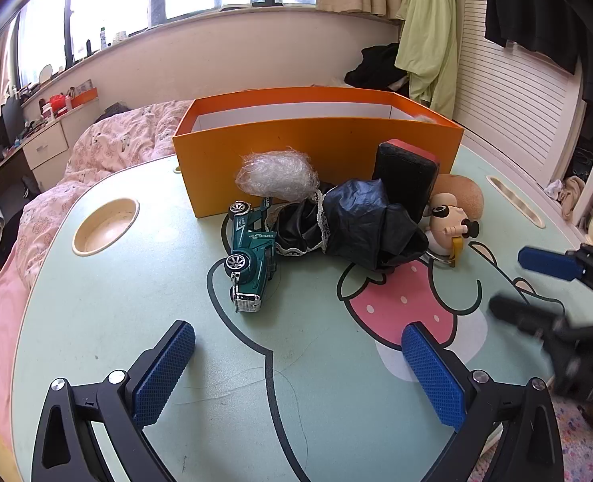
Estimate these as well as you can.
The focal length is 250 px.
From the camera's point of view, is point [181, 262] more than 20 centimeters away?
no
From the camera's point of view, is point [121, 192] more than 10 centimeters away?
yes
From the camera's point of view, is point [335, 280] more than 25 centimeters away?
no
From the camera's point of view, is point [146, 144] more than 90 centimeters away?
no
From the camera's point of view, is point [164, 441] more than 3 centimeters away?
yes
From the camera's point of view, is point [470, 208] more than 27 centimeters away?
no
